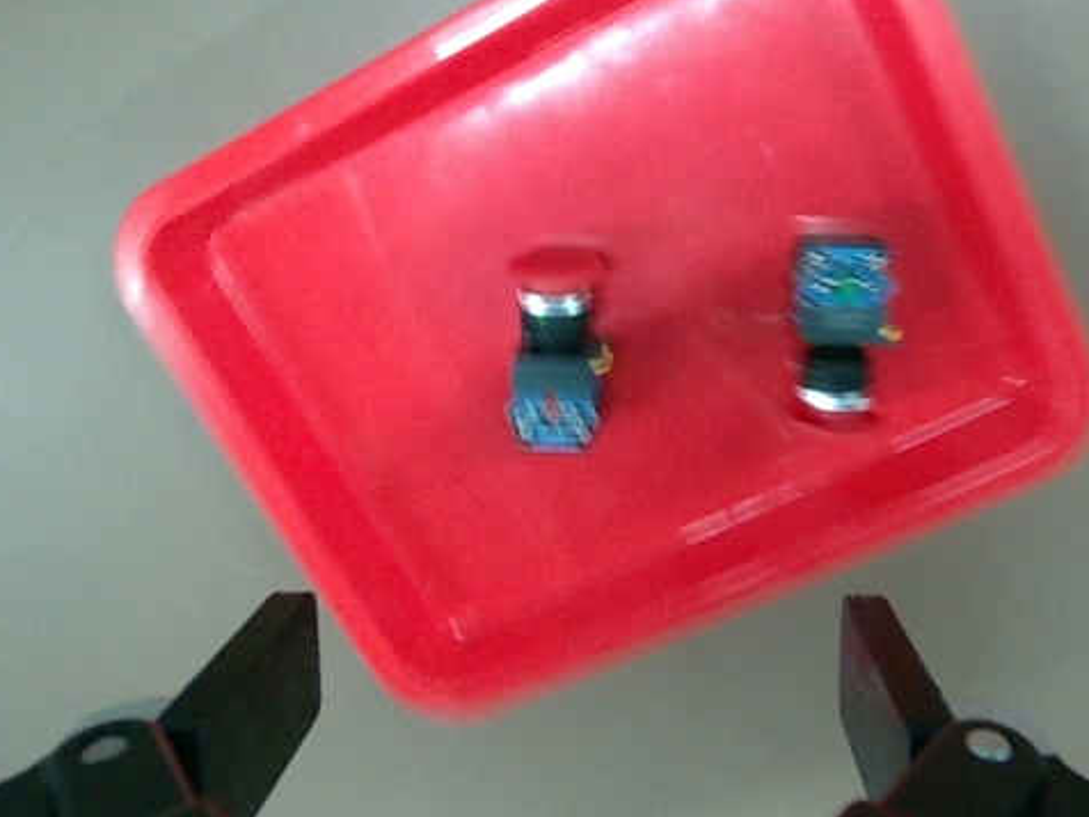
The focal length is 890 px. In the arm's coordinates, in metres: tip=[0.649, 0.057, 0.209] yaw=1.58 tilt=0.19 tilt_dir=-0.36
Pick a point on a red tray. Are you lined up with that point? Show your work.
Red tray: pixel (735, 69)
Where the gripper would land: (649, 291)
Gap right in the picture ≈ 0.036 m
Gap up in the picture ≈ 0.091 m
Picture right, in the arm's axes = (cos(yaw), sin(yaw)) = (cos(1.58), sin(1.58)) = (-0.009, 1.000)
Picture up, in the arm's axes = (-sin(yaw), cos(yaw)) = (-1.000, -0.009)
Move = gap right · picture right + gap up · picture up = 0.036 · (-0.009, 1.000) + 0.091 · (-1.000, -0.009) = (-0.091, 0.035) m
Target = tip + move = (0.649, 0.057) + (-0.091, 0.035) = (0.558, 0.092) m
Length of the move = √((-0.091)² + 0.035²) = 0.097 m
Lined up (within 0.02 m)? 0.097 ≥ 0.02, so no
